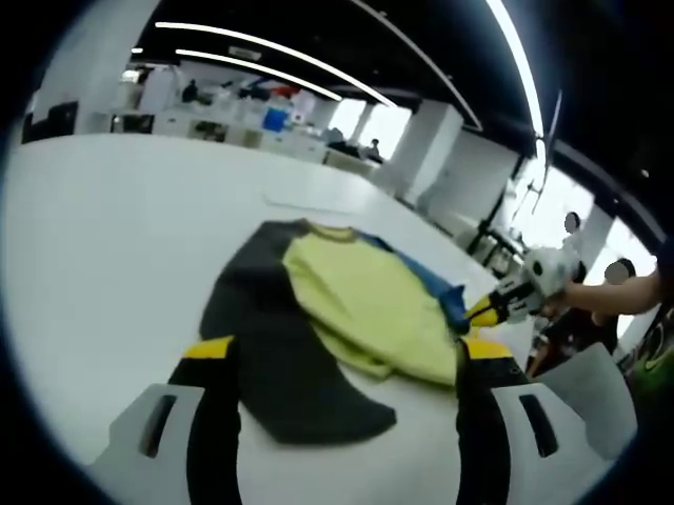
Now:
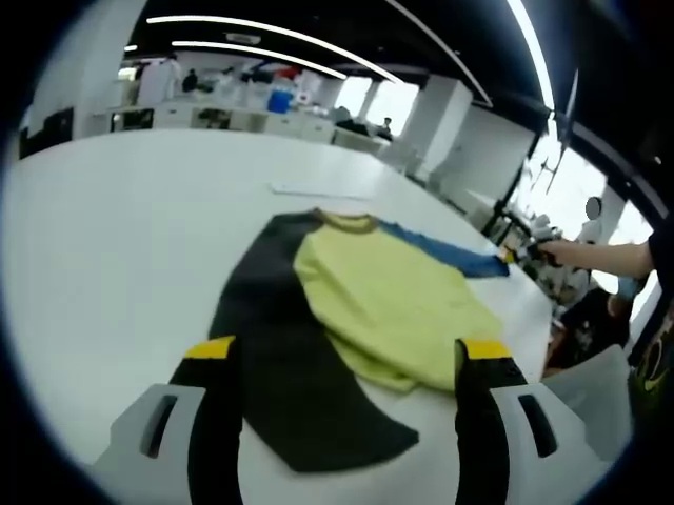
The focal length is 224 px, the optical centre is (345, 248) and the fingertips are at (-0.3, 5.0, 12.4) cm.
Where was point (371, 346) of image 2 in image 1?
[351, 334]
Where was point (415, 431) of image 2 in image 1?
[392, 410]
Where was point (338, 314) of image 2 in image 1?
[322, 305]
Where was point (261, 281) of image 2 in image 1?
[251, 278]
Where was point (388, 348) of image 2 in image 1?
[367, 338]
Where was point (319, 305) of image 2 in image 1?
[304, 297]
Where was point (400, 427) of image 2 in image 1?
[378, 406]
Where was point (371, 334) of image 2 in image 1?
[351, 324]
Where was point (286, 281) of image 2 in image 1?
[274, 276]
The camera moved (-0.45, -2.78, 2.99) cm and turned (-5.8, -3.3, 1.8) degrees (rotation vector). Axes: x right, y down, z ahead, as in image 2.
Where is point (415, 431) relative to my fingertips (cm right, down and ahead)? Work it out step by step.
Match in image 1: (392, 410)
Lens distortion: too large to triangulate
Estimated depth ≈ 13.4 cm
Right of the camera ≈ 5.9 cm
Down from the camera ≈ 15.5 cm
Offset = (right, down, depth) − fingertips = (5.9, 15.5, 13.4) − (-0.3, 5.0, 12.4) = (6.2, 10.5, 1.0) cm
If I closed now, would that point be between the fingertips? no
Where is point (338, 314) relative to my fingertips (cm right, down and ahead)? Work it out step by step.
Match in image 1: (322, 305)
Lens distortion: small
Without the rotation = (322, 305) rotated by (5.8, 3.3, -1.8) degrees = (337, 282)
Shift in y = 282 − 314 = -32 px
Pixels from centre = 282 − 248 = 34 px
Depth = (focal length × move down − pixels from centre × move ahead) / shift = (224 × (-2.78) − 34 × 2.99) / (-32) = (-622.72 − 101.66) / (-32) = -724.38 / (-32) = 22.6 cm
Right of the camera = (x − centre x) × depth / focal length = (338 − 345) × 22.6 / 224 = -0.7 cm
Down from the camera = (y − centre y) × depth / focal length = (314 − 248) × 22.6 / 224 = 6.7 cm
Offset = (right, down, depth) − fingertips = (-0.7, 6.7, 22.6) − (-0.3, 5.0, 12.4) = (-0.4, 1.7, 10.2) cm
If I closed now, would that point be between the fingertips? no
